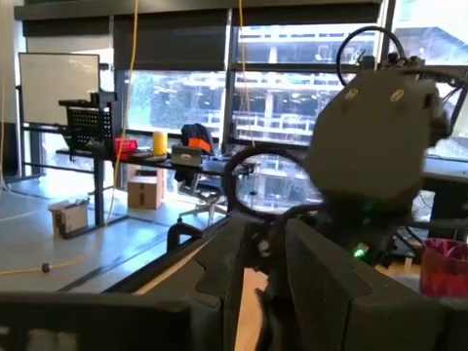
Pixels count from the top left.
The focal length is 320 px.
Which way and how far, horizontally and vertically, to line the fingers up with the cup @ [458, 264]? -> 28.0 centimetres to the right, 18.8 centimetres down
I need the approach-axis distance from the fingertips to the cup @ [458, 264]. -> 24.8 centimetres
